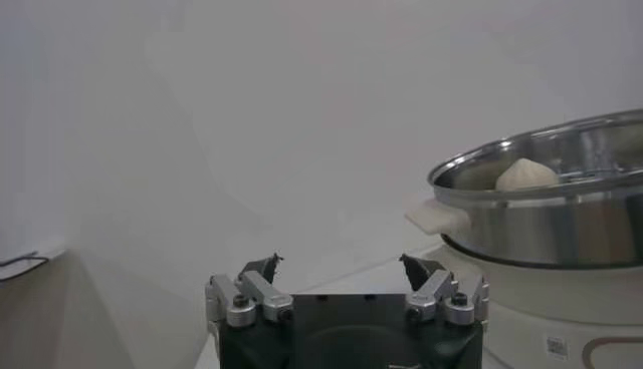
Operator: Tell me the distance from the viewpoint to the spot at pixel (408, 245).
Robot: 75.4cm
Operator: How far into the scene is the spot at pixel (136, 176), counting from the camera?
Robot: 65.1cm
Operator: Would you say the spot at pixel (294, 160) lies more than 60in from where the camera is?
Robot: no
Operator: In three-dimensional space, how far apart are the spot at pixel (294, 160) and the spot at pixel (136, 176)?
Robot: 31.6cm
